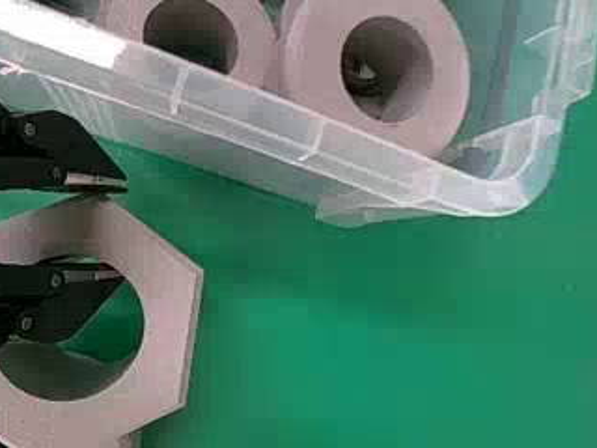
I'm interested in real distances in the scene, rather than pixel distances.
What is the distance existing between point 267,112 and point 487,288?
0.884ft

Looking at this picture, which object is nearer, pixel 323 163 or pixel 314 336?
pixel 323 163

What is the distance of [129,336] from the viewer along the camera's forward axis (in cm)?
24.5

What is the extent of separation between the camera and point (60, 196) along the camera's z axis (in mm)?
233

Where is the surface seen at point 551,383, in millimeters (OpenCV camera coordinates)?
(212, 134, 340)

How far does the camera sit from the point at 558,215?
0.358 meters

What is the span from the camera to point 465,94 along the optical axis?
20.4cm

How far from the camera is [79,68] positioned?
0.120m

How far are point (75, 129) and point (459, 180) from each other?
0.455ft

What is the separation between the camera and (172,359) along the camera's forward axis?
0.483 feet

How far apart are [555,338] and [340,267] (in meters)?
0.207

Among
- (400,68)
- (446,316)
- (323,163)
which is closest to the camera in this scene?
(323,163)

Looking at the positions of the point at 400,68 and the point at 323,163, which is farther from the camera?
the point at 400,68

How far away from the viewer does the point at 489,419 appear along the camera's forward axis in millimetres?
318

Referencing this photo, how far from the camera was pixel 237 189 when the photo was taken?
27.2 centimetres

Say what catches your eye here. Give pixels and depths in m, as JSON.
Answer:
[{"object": "hexagonal gray nut", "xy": [170, 322], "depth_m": 0.148}]

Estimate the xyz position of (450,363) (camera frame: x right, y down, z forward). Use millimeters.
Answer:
(117, 107, 311)

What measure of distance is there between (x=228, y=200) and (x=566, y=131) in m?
0.315
